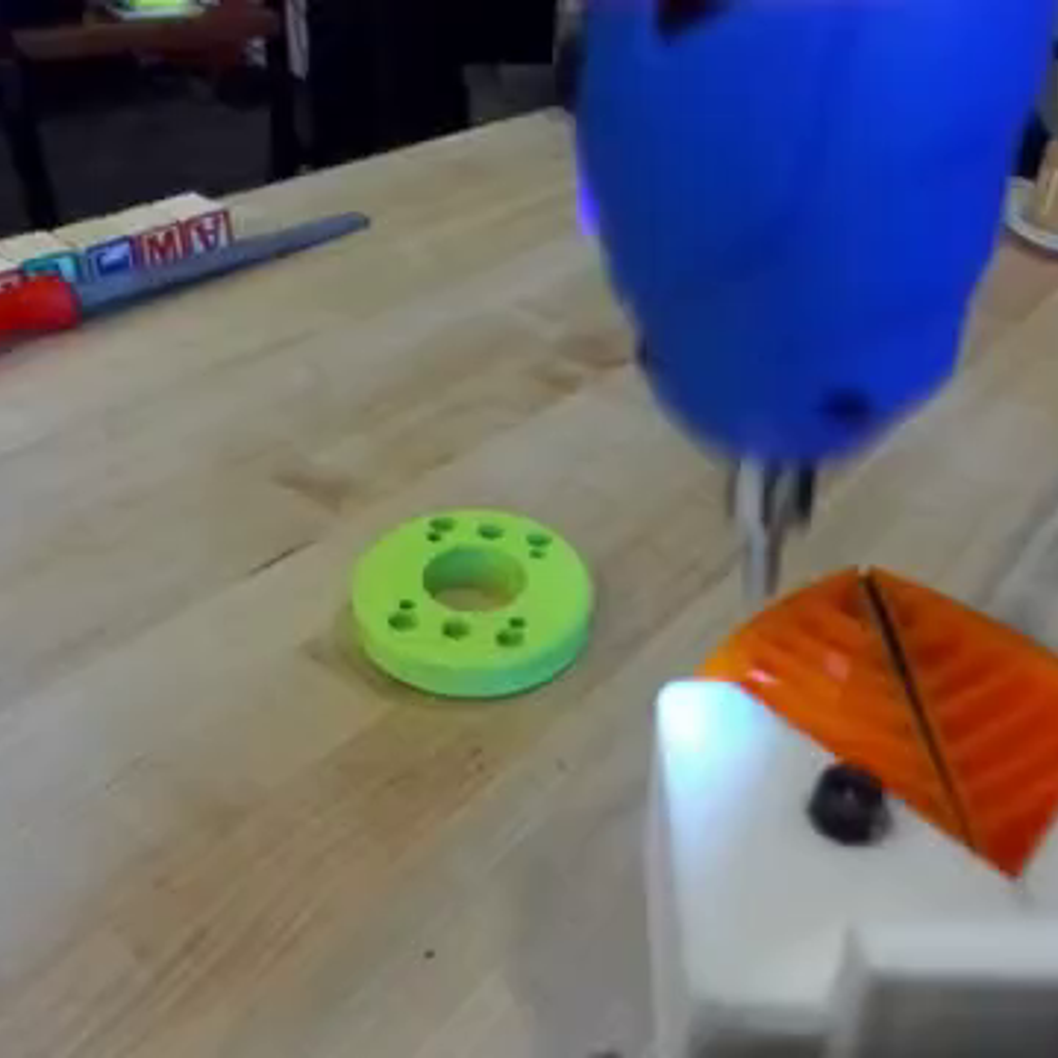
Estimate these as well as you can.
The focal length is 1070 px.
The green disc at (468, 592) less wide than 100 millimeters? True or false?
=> true
